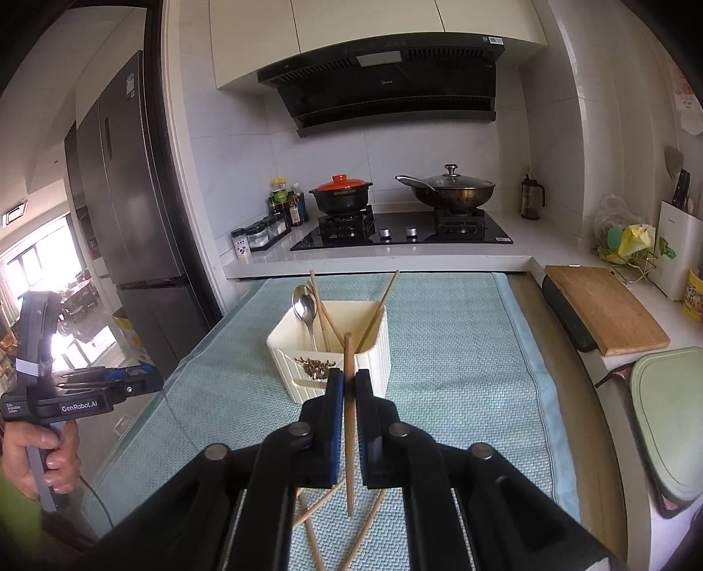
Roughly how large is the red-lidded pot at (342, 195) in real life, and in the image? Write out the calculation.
Actual span ≈ 20.5 cm
Edge pixels: (314, 196), (368, 191)
Span in pixels = √((368 − 314)² + (196 − 191)²) = 54 px
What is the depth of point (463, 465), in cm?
6.1
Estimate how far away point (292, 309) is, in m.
0.452
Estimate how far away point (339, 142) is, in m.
1.121
